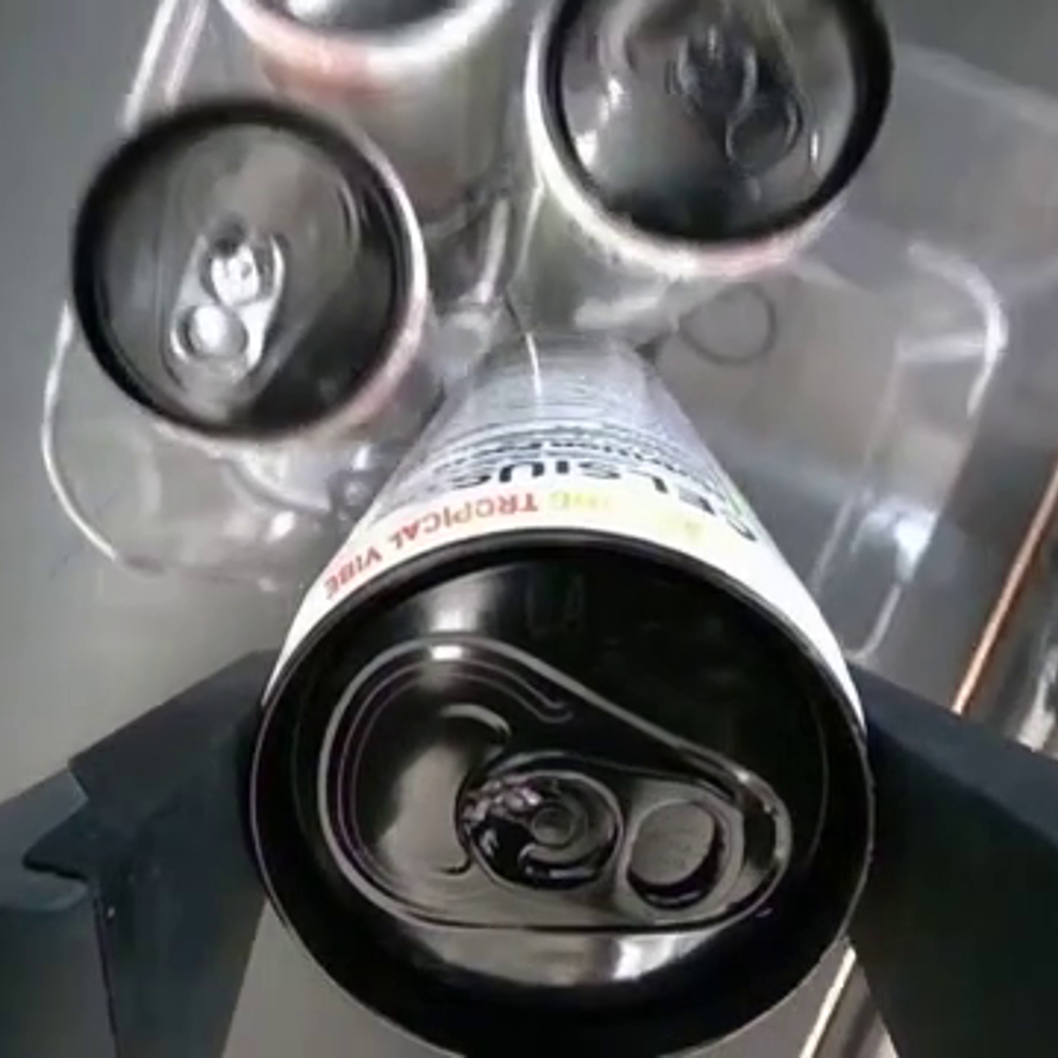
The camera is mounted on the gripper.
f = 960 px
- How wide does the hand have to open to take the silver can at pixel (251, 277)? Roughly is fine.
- Close to 6 cm.
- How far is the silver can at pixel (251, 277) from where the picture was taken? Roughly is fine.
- Its depth is about 15 cm.
